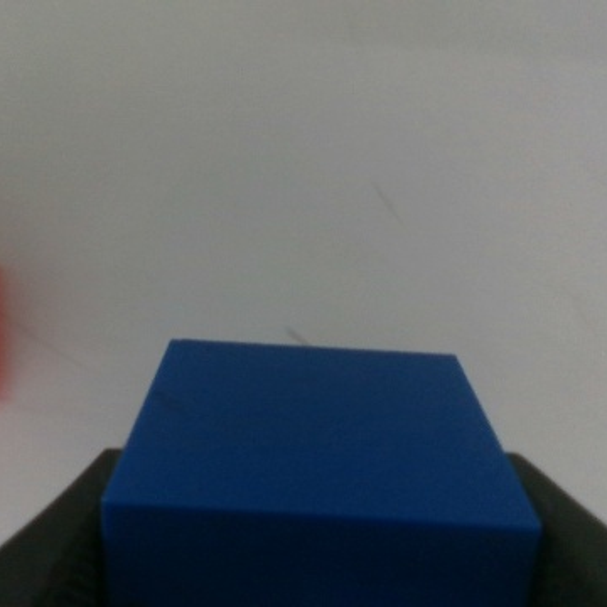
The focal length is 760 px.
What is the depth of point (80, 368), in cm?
28.8
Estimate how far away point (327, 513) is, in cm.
9.3
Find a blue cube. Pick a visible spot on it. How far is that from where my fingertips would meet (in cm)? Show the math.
Where the fingertips would meet: pixel (298, 513), depth: about 11.9 cm
Blue cube: pixel (314, 489), depth: about 9.8 cm
Forward = object depth - fingertip depth = 9.8 - 11.9 = -2.1 cm
Right of the fingertips: about 0.1 cm
Down from the fingertips: about -0.9 cm
Distance = sqrt(forward^2 + right^2 + down^2) = sqrt((-2.1)^2 + 0.1^2 + (-0.9)^2) = 2.3 cm
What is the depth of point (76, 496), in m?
0.10
